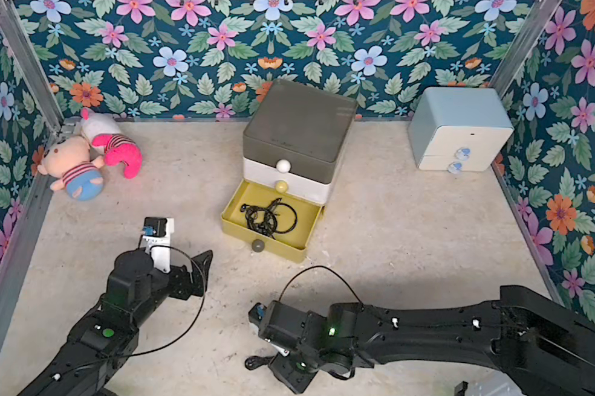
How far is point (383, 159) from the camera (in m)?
1.156
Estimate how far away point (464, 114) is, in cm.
102.2
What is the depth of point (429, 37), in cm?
106.9
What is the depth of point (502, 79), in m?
1.129
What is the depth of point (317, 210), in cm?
98.0
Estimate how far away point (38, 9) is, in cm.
100.0
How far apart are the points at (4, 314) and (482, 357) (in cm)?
87.5
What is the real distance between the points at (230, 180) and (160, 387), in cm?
48.0
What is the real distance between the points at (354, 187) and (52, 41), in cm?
81.9
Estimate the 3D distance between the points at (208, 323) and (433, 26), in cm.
84.0
